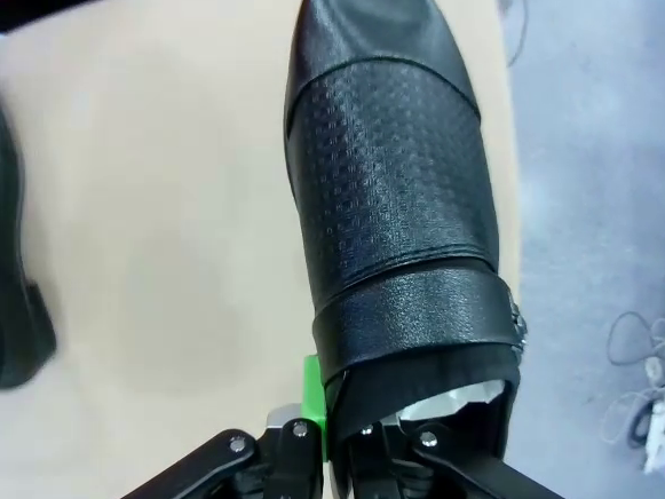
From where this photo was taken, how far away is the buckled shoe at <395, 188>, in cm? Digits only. 11.7
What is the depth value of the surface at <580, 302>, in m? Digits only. 1.323
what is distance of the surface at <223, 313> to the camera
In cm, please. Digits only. 32.1
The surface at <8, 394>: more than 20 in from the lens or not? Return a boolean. false
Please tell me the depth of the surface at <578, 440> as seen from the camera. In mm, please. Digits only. 1423
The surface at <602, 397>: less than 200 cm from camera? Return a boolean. true
